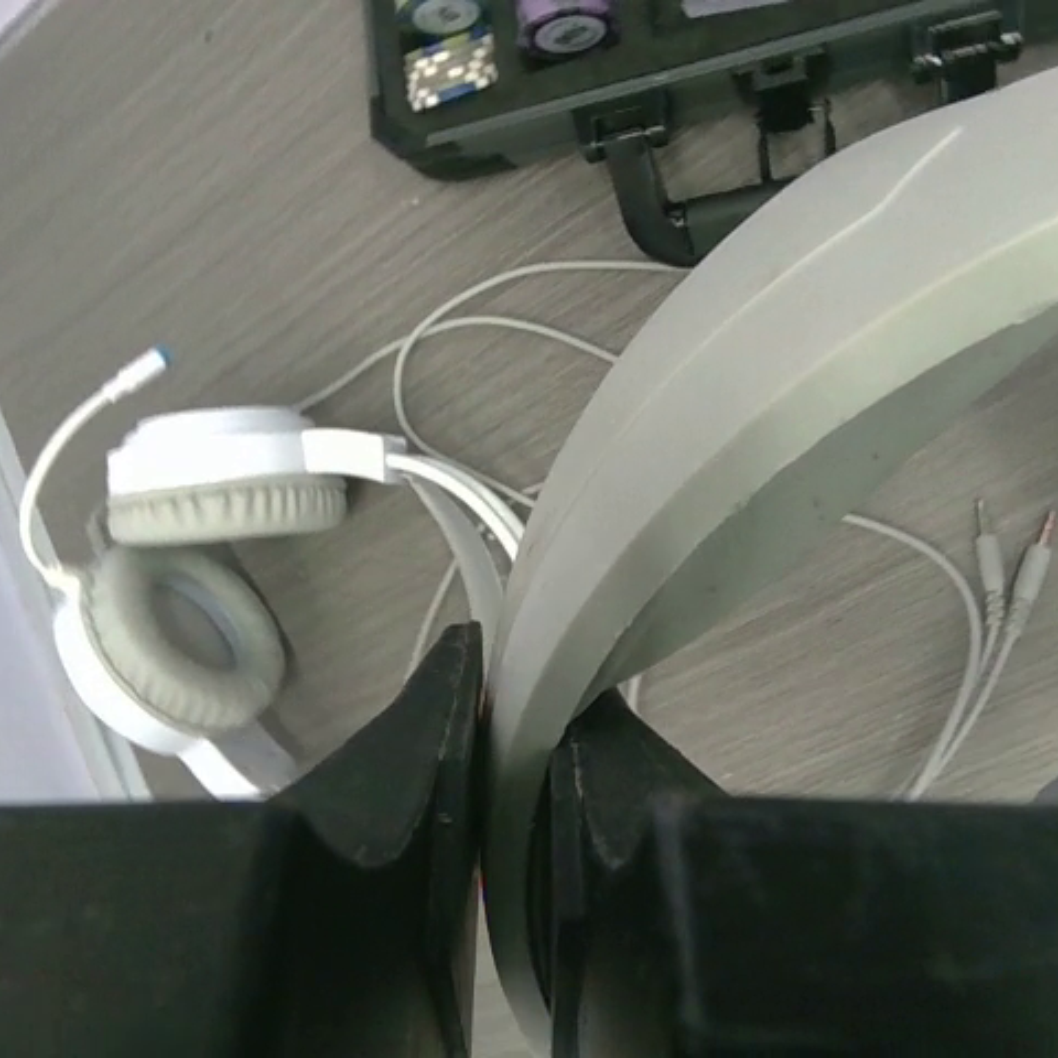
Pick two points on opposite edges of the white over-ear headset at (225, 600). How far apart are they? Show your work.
Real size ≈ 15.9 cm
Edges: (135, 744), (334, 430)
Size in pixels = √((334 − 135)² + (744 − 430)²) = 372 px
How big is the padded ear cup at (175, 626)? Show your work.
Real size ≈ 9.5 cm
Edges: (105, 556), (261, 711)
Size in pixels = √((261 − 105)² + (711 − 556)²) = 220 px
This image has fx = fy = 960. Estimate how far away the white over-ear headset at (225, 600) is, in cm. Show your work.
Distance = focal length × real size / size in pixels = 960 × 15.9 / 372 = 41.0 cm
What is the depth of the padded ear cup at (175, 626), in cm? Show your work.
Distance = focal length × real size / size in pixels = 960 × 9.5 / 220 = 41.5 cm
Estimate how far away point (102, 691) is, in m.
0.39
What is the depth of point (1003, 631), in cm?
35.5
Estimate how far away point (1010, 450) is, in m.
0.36
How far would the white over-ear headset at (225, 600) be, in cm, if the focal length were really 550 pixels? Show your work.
Distance = focal length × real size / size in pixels = 550 × 15.9 / 372 = 23.5 cm
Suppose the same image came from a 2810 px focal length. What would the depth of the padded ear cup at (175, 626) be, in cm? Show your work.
Distance = focal length × real size / size in pixels = 2810 × 9.5 / 220 = 121.3 cm
